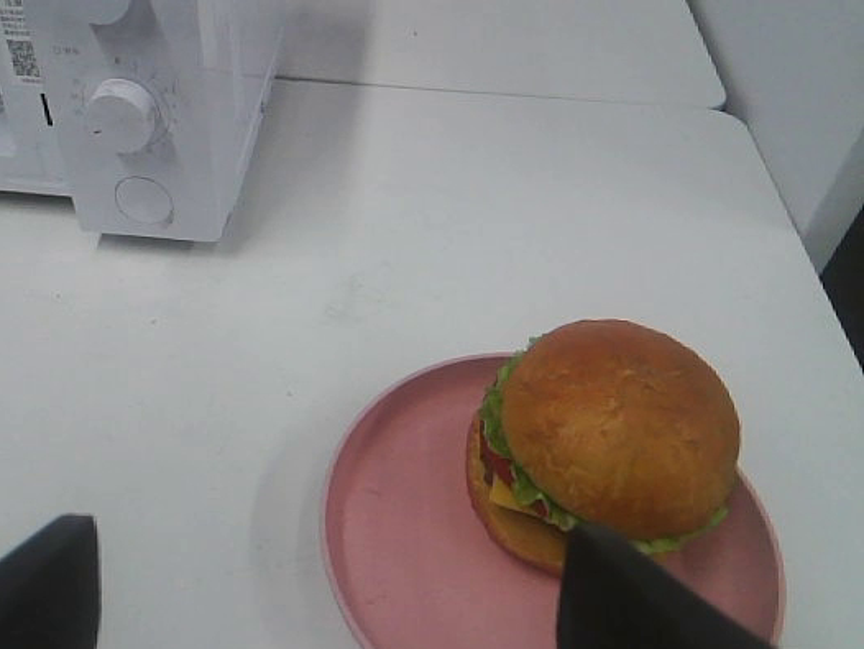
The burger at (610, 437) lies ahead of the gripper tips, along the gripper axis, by 19.4 centimeters.
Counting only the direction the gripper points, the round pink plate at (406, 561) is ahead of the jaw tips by 22.6 centimeters.
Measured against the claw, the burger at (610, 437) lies right.
